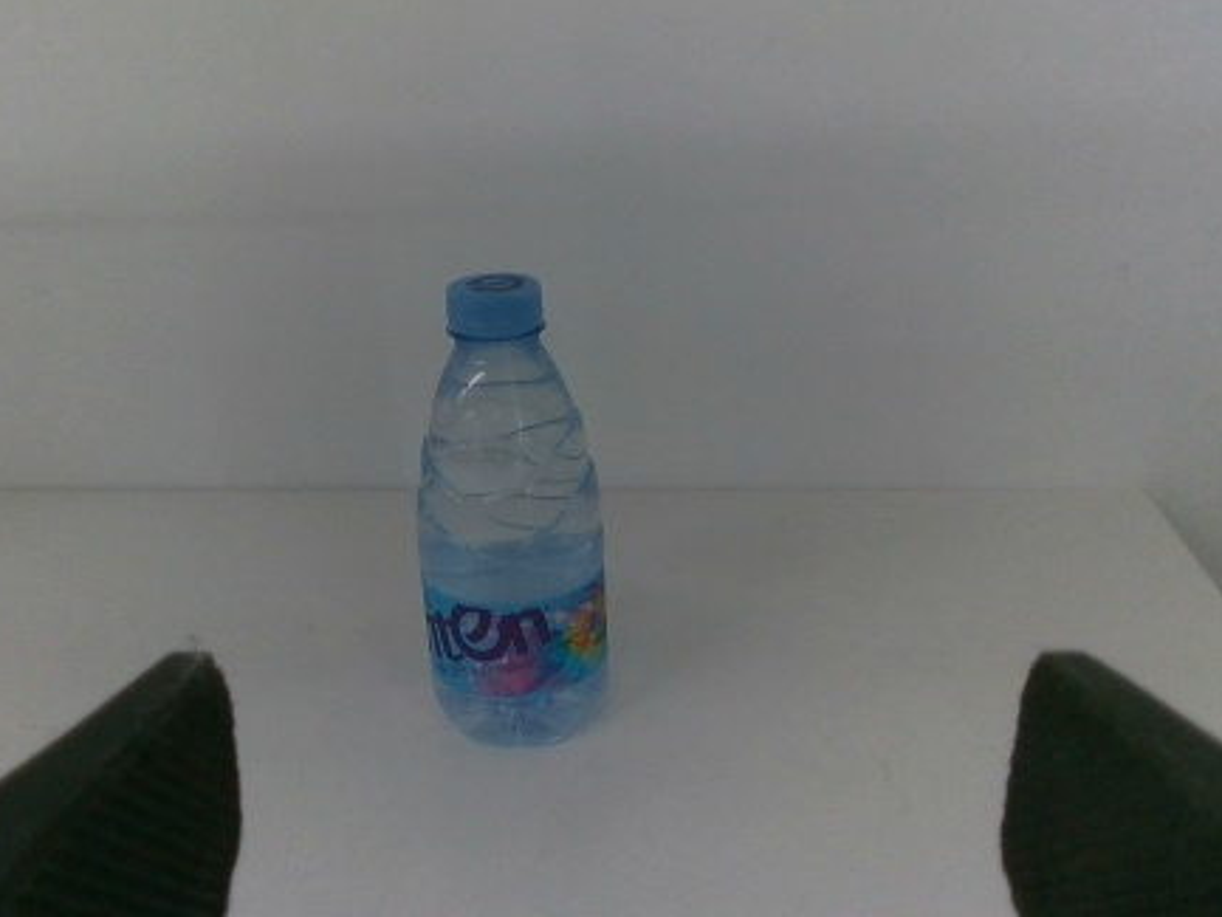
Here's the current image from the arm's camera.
the bottle length estimate: 6.5 inches
the bottle width (real): 2.4 inches
camera-to-bottle distance: 16.7 inches
